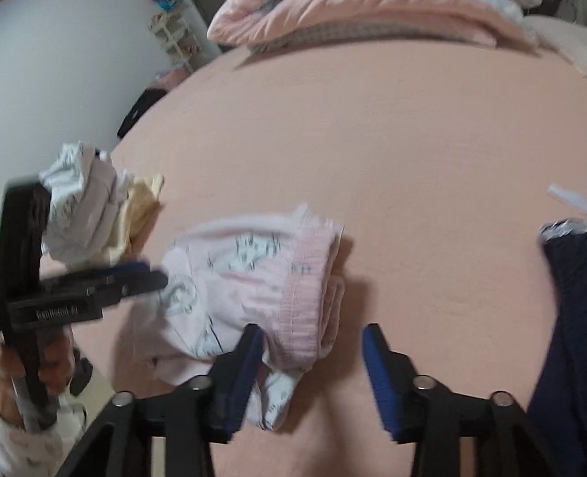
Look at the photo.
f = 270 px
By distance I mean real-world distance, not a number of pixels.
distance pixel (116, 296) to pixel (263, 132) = 327 mm
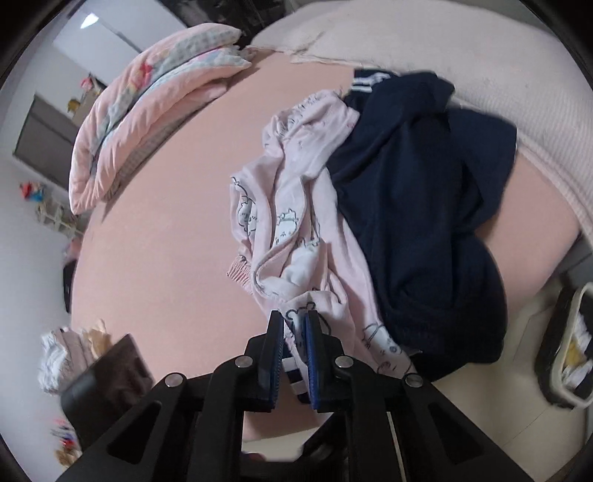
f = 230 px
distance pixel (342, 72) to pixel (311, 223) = 359 mm
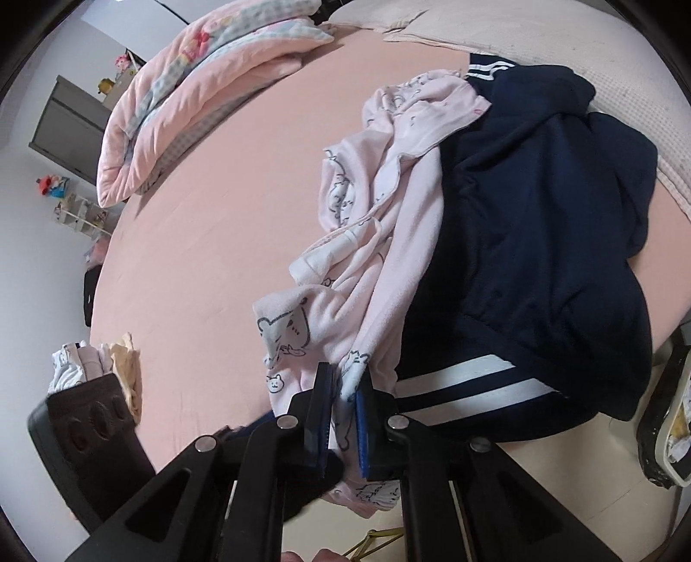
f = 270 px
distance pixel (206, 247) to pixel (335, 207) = 261 mm
